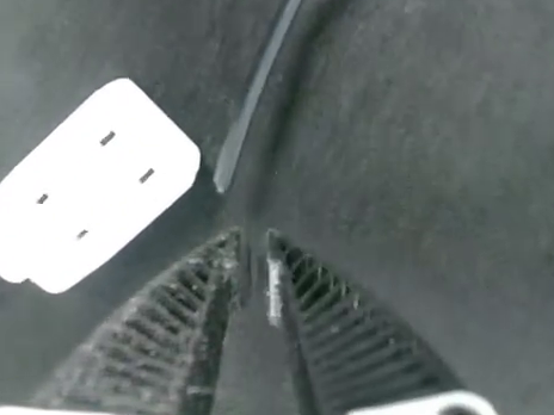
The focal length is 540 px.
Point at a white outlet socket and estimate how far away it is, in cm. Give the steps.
Pixel: (87, 186)
Endpoints: (36, 147), (127, 243)
Size in the image = sqrt((127 - 36)^2 + (243 - 147)^2) = 132 px
Physical size: about 3.0 cm
Depth = focal length * physical size / size in the image = 540 * 3.0 / 132 = 12.3 cm
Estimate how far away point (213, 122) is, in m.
0.14
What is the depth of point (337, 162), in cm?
14.0
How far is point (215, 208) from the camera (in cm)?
14.3
